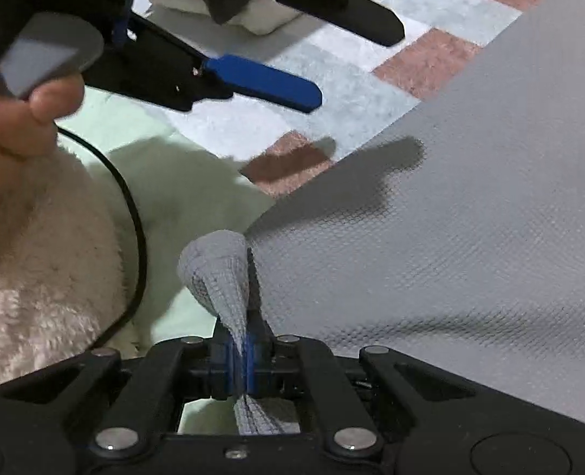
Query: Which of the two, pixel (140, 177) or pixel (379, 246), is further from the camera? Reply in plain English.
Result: Pixel (140, 177) is the farther one.
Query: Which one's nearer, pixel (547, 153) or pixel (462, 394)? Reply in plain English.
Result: Closer: pixel (462, 394)
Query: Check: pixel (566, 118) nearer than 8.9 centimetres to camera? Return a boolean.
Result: False
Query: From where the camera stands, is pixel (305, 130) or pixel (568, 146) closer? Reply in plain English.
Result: Pixel (568, 146) sits closer.
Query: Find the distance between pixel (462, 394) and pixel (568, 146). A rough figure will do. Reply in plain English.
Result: Looks like 16 centimetres.
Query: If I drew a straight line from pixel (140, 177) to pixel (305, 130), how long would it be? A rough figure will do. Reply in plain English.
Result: Just about 11 centimetres.
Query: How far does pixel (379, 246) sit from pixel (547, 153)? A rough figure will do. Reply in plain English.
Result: Close to 10 centimetres.
